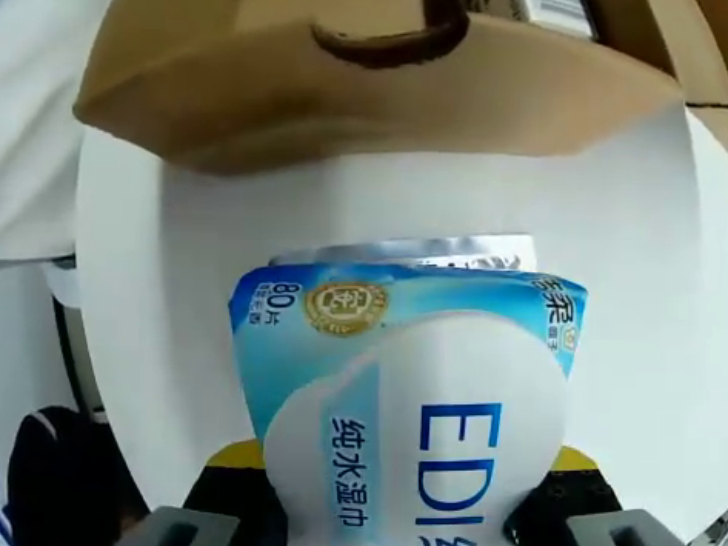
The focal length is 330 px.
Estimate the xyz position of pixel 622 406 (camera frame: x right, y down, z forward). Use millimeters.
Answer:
(161, 82, 142)

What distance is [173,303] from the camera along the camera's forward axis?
0.473 feet

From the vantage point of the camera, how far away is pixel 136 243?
5.59 inches

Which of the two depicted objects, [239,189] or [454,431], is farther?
[239,189]

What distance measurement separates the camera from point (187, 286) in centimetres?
14.3

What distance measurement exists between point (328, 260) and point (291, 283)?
0.058 metres

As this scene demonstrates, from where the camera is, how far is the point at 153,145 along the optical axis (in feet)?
0.269

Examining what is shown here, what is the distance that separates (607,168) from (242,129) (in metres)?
0.172

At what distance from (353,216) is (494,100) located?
77 millimetres

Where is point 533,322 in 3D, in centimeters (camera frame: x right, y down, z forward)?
(4.2, 1.2, 7.3)

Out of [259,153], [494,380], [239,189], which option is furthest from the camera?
[239,189]

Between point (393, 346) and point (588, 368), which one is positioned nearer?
point (393, 346)

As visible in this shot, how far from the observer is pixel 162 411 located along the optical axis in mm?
151

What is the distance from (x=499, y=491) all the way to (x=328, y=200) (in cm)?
12.5

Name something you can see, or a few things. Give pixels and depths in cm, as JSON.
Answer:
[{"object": "table", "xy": [165, 322], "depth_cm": 14.5}]

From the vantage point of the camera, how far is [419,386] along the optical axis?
67 mm

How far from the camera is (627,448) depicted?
0.145 metres

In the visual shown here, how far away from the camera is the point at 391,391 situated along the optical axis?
67 millimetres
